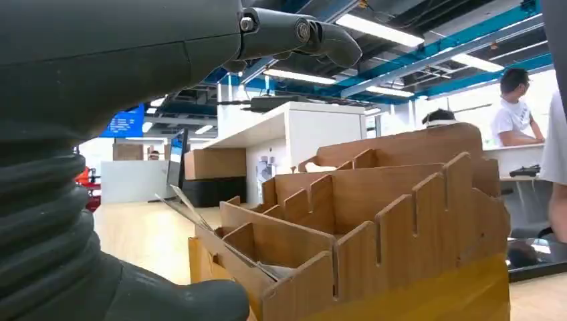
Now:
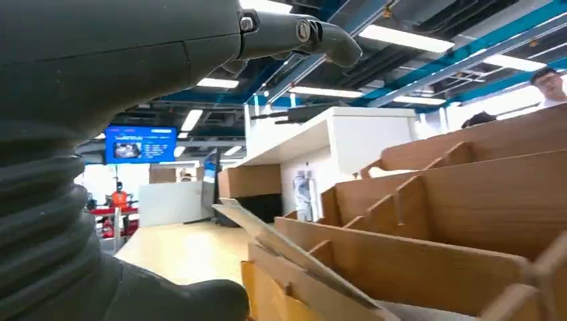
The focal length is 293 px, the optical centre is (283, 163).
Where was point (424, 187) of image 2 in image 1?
[331, 184]
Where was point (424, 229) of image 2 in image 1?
[331, 215]
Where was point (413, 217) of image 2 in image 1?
[320, 206]
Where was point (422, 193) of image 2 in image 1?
[330, 188]
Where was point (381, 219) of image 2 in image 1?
[292, 207]
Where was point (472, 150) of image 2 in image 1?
[375, 155]
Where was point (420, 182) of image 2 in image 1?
[329, 180]
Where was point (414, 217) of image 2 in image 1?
[321, 206]
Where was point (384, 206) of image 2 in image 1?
[296, 197]
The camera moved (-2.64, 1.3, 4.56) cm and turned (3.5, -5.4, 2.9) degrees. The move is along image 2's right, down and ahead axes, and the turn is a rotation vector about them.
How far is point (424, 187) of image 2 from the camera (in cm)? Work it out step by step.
In image 1: (331, 184)
Lens distortion: small
Without the rotation = (331, 184) rotated by (-3.5, 5.4, -2.9) degrees = (362, 199)
Shift in x = 362 - 424 = -62 px
Pixels from centre = 362 - 283 = 79 px
Depth = (focal length * move right - pixels from centre * move ahead) / shift = (293 * (-2.64) - 79 * 4.56) / (-62) = (-773.52 - 360.24) / (-62) = -1133.76 / (-62) = 18.3 cm
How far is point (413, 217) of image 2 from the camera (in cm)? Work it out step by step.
In image 1: (320, 206)
Lens distortion: small
Without the rotation = (320, 206) rotated by (-3.5, 5.4, -2.9) degrees = (352, 223)
Shift in x = 352 - 413 = -61 px
Pixels from centre = 352 - 283 = 69 px
Depth = (focal length * move right - pixels from centre * move ahead) / shift = (293 * (-2.64) - 69 * 4.56) / (-61) = (-773.52 - 314.64) / (-61) = -1088.16 / (-61) = 17.8 cm
